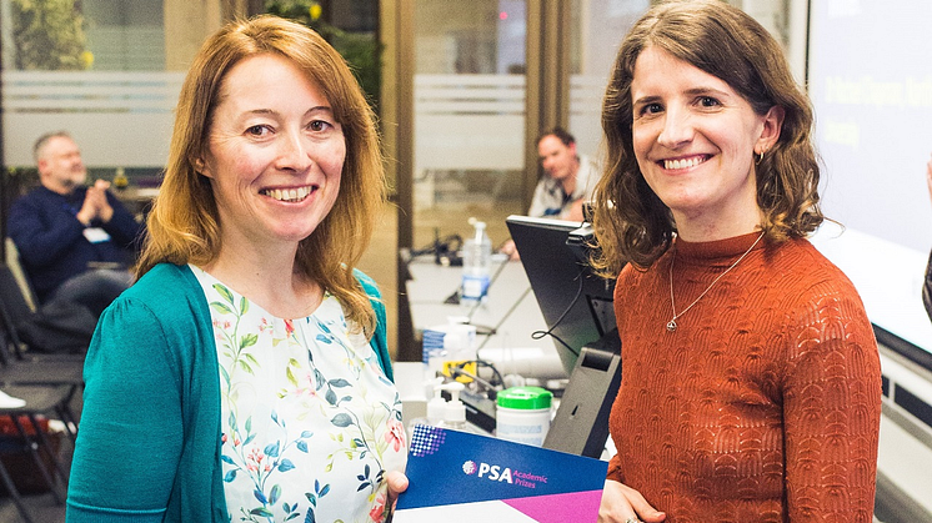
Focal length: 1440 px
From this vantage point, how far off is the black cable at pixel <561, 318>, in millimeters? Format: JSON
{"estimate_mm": 2234}
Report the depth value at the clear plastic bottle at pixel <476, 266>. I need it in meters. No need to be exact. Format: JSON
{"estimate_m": 3.86}
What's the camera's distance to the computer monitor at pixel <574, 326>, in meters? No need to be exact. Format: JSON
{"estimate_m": 2.24}
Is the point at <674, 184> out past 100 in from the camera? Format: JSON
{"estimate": false}
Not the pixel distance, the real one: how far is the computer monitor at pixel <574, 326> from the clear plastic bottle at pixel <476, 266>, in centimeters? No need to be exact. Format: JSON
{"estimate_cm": 164}
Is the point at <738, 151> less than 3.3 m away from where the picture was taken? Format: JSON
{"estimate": true}
